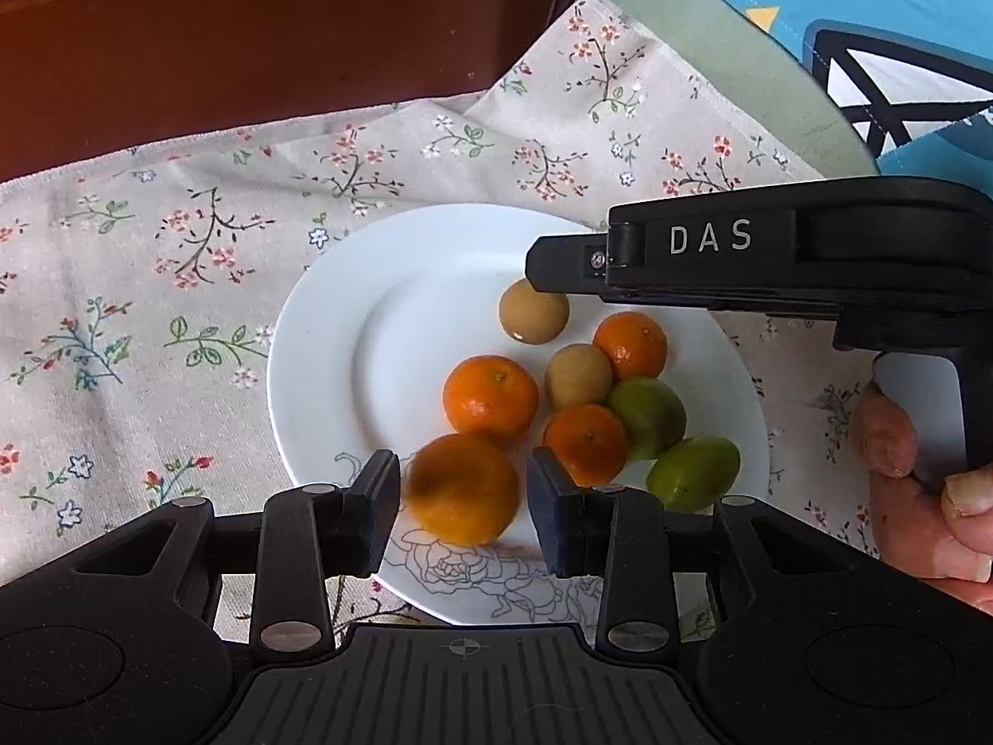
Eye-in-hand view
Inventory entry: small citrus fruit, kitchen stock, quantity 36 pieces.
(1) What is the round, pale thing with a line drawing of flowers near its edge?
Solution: It is a white plate decorated with a floral line drawing.
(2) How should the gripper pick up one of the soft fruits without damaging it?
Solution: Close the jaws slowly around its middle and squeeze only lightly so the skin doesn't bruise or split.
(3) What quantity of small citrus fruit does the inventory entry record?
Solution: 36 pieces
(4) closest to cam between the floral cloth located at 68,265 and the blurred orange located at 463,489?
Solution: The blurred orange
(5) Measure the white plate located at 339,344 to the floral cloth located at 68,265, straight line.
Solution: 5.2 inches
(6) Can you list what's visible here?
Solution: There are orange, green and tan round fruits on a white plate, a flowered cloth, black gripper parts, part of a hand and some blue patterned fabric.
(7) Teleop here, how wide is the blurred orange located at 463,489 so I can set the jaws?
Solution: 1.4 inches
